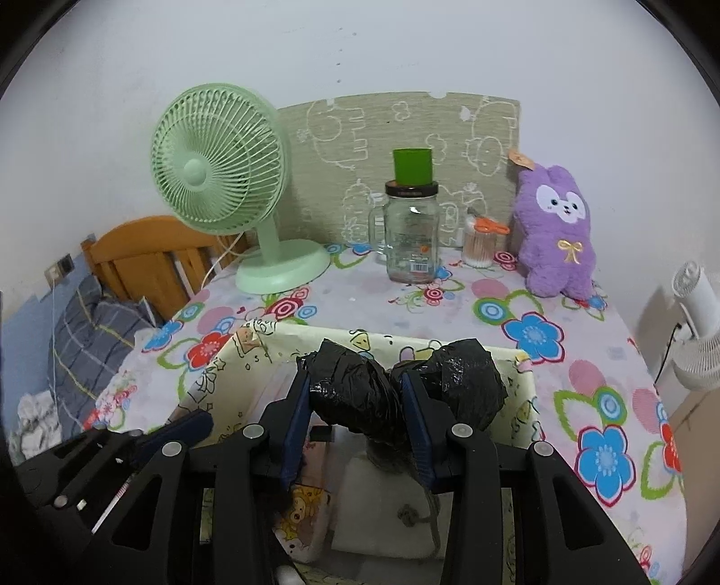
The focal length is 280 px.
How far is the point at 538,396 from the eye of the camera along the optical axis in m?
0.217

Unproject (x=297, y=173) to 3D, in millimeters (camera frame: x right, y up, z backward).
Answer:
(-116, 260, -480)

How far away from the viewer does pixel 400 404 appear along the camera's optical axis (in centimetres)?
11.3

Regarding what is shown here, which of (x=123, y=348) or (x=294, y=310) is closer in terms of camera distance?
(x=294, y=310)

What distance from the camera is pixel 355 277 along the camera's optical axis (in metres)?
0.432

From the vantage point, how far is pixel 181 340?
1.128 ft

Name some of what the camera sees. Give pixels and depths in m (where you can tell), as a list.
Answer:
- white foam-like block [383, 509]: 0.136 m
- knotted cord [410, 515]
- counter [585, 360]: 0.236 m
- glass jar [412, 239]
- crumpled black plastic bag [356, 401]: 0.108 m
- white fan [698, 333]

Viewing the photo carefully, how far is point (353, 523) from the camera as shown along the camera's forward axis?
13.2 cm

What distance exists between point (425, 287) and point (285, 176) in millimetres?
242

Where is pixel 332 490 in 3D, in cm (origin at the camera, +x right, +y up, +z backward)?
(-1.7, -12.4, -15.9)

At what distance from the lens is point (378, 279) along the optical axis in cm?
41.9

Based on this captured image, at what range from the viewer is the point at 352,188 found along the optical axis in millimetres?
478

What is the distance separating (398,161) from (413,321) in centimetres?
20.5

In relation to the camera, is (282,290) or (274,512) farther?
(282,290)

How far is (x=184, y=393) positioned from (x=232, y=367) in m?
0.156

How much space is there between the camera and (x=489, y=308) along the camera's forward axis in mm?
333

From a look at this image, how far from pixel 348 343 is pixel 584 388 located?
0.832ft

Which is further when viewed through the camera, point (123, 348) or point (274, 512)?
point (123, 348)
